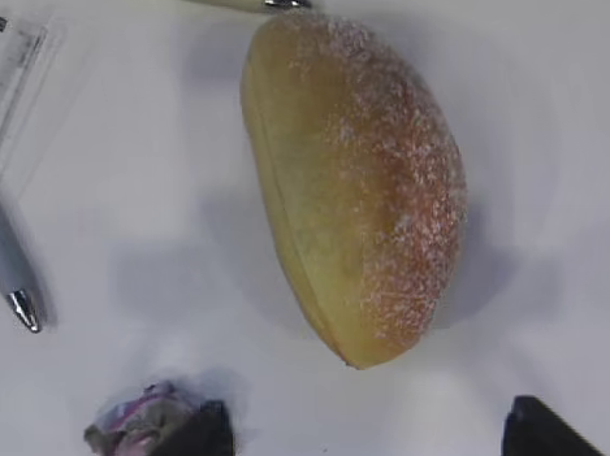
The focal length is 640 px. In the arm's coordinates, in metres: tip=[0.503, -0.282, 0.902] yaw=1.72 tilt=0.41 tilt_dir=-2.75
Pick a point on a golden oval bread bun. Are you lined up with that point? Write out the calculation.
Golden oval bread bun: at (354, 178)
Going straight down, the gripper lands at: (382, 361)
Error right in the picture ~ -0.006 m
Error up in the picture ~ 0.053 m
Picture right, in the arm's axes = (cos(yaw), sin(yaw)) = (cos(1.72), sin(1.72)) = (-0.149, 0.989)
Picture up, in the arm's axes = (-sin(yaw), cos(yaw)) = (-0.989, -0.149)
Move = error right * picture right + error up * picture up = -0.006 * (-0.149, 0.989) + 0.053 * (-0.989, -0.149) = (-0.052, -0.014) m
Goal = tip + move = (0.503, -0.282) + (-0.052, -0.014) = (0.451, -0.296) m
Distance to move = sqrt((-0.052)**2 + (-0.014)**2) = 0.054 m
Lined up (within 0.02 m)? 0.054 >= 0.02, so no
